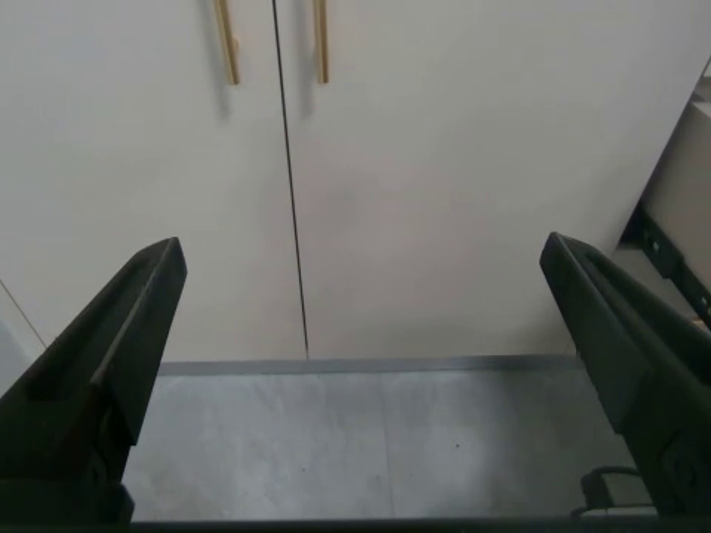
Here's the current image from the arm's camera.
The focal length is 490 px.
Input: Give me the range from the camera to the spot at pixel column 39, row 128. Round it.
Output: About 45 cm.
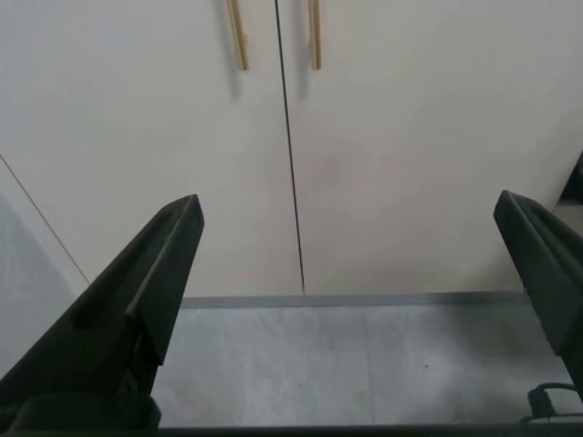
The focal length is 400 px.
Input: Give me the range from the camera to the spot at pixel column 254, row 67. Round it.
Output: About 45 cm.
